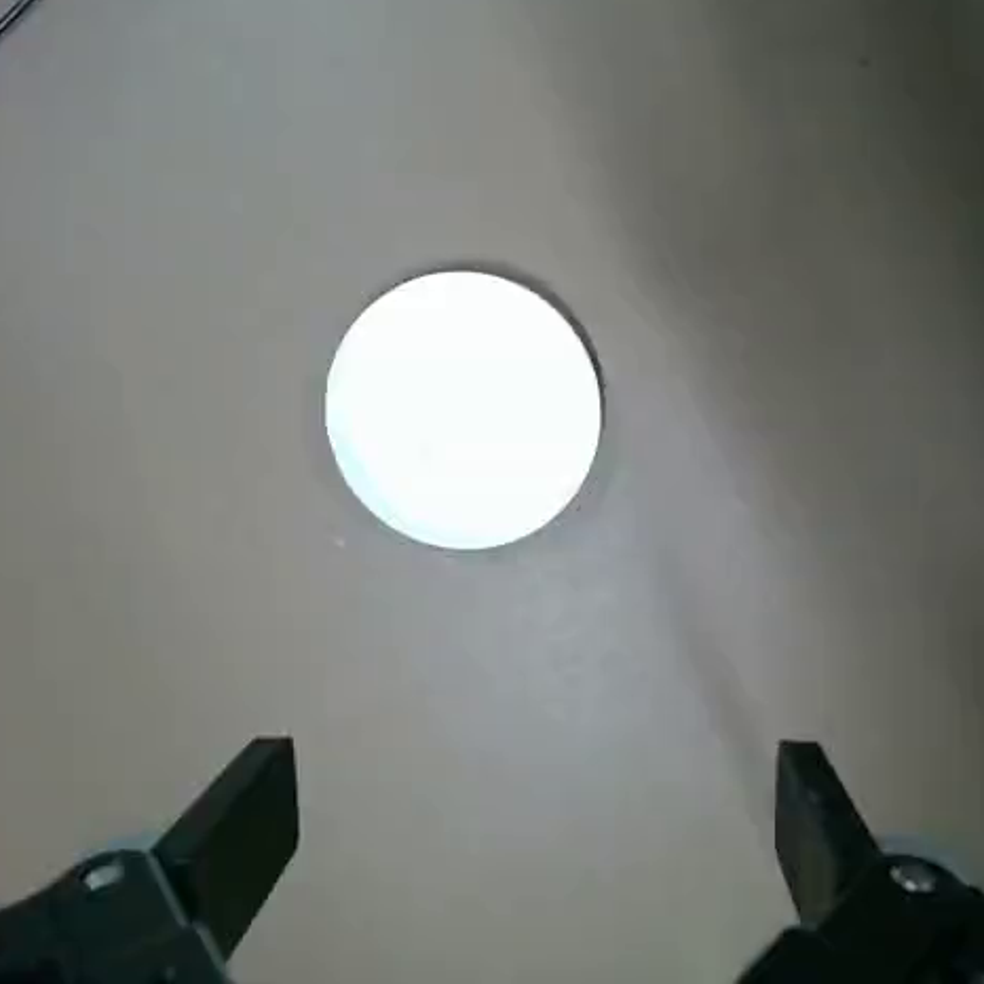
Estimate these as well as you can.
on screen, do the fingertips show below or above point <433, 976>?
above
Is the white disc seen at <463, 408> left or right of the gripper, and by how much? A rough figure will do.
left 0.08 metres
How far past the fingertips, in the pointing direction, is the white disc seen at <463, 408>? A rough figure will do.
0.41 metres
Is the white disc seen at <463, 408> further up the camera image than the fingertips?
yes
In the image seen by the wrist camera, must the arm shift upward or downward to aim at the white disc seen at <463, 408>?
up
